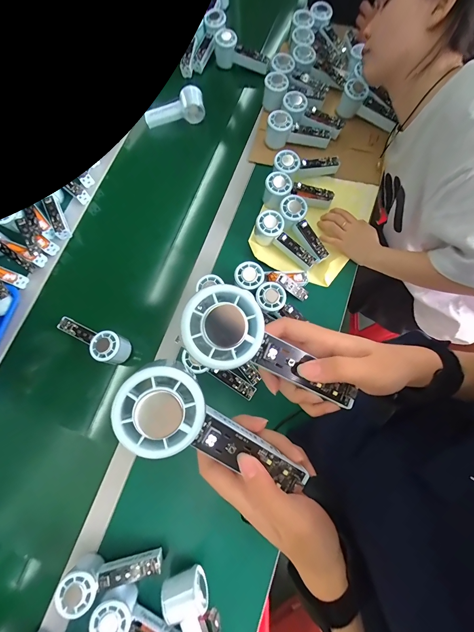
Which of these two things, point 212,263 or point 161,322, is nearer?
point 212,263

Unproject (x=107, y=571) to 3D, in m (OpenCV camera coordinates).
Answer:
(-0.205, 0.406, 0.436)

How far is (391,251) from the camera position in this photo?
1.800ft

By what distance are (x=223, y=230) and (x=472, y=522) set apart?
1.919ft

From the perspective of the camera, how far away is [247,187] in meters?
0.64

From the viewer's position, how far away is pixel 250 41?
1.12 metres

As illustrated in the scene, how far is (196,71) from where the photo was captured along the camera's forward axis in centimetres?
73.7

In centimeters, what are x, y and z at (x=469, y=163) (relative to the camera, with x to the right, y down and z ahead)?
(33.1, -21.8, 39.1)

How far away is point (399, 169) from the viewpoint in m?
0.57

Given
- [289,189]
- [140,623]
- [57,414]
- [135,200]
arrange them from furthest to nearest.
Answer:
[135,200] > [57,414] > [289,189] > [140,623]

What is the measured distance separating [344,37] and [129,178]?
643 mm

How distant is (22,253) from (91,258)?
0.452 feet

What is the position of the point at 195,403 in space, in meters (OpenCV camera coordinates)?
(-0.028, 0.058, 0.183)

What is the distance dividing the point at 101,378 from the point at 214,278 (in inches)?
17.01

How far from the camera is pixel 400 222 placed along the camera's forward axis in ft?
1.86

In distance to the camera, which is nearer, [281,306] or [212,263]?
[281,306]

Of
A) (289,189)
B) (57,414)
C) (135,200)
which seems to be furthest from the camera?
(135,200)

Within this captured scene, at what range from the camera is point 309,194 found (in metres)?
0.59

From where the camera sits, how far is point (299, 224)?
57.6 cm

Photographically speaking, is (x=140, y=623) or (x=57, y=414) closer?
(x=140, y=623)

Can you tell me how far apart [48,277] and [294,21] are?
0.85 meters

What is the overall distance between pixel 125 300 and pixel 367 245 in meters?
0.61

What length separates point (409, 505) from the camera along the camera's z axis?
21.8cm
